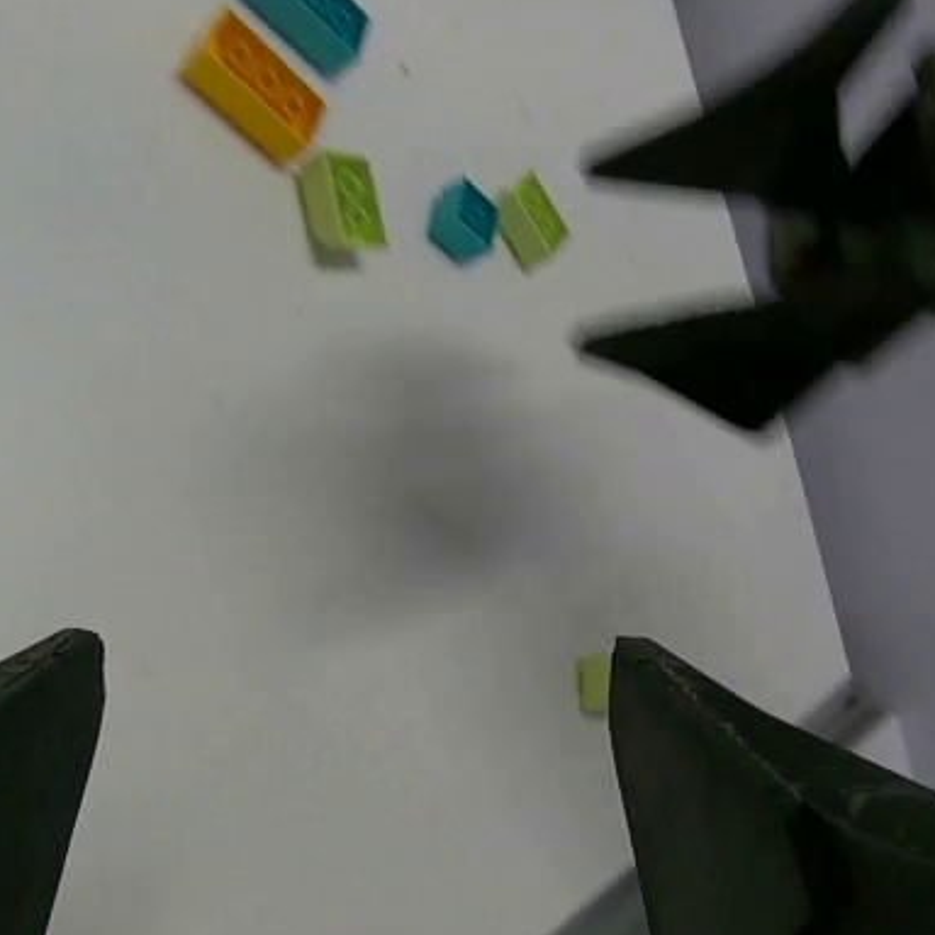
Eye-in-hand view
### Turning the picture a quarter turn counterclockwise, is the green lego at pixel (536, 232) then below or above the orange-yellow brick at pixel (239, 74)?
above

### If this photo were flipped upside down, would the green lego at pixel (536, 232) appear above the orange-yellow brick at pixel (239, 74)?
yes

